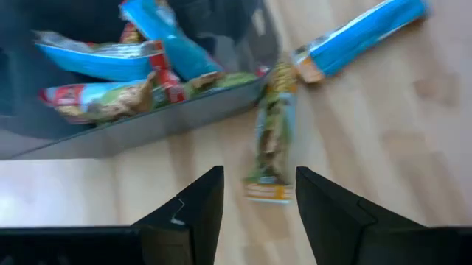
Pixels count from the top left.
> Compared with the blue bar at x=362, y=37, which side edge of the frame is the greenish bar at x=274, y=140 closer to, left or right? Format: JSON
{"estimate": "left"}
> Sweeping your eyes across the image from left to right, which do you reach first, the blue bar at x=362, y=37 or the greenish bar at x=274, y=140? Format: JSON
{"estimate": "the greenish bar"}
